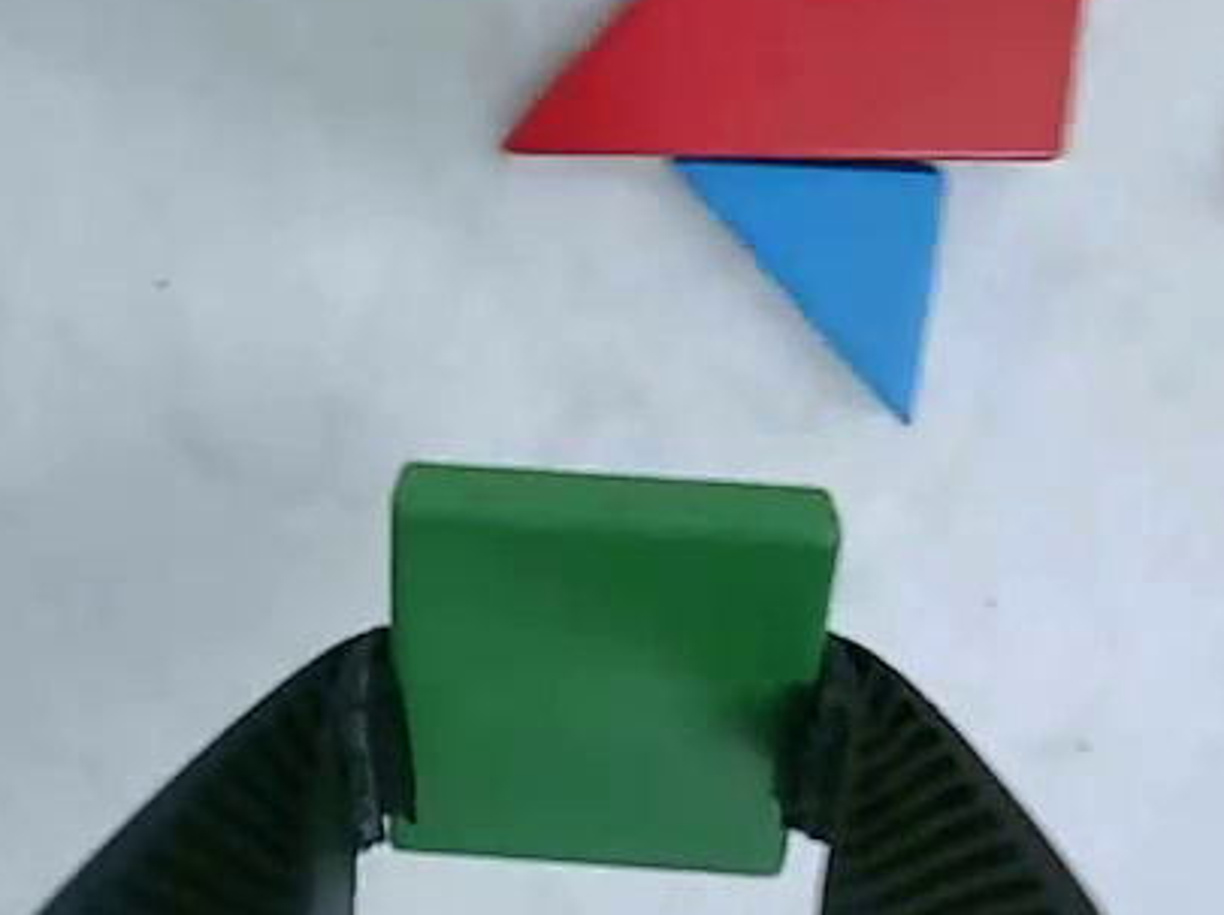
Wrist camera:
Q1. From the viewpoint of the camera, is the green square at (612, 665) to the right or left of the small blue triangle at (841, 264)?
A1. left

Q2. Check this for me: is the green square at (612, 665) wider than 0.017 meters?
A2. Yes.

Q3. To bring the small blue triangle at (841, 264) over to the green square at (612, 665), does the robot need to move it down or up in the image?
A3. down

